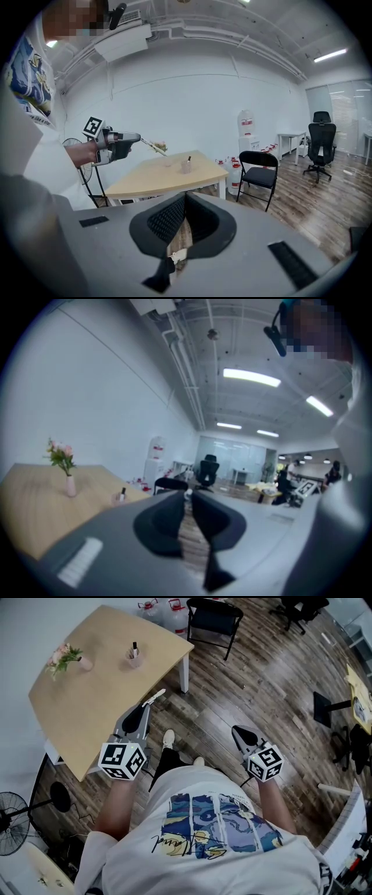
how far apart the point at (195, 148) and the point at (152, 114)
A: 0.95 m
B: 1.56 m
A: 0.95 m
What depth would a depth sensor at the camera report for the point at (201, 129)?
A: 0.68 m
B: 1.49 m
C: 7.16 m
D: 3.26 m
B: 1.49 m
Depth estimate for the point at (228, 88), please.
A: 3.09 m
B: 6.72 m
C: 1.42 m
C: 1.42 m
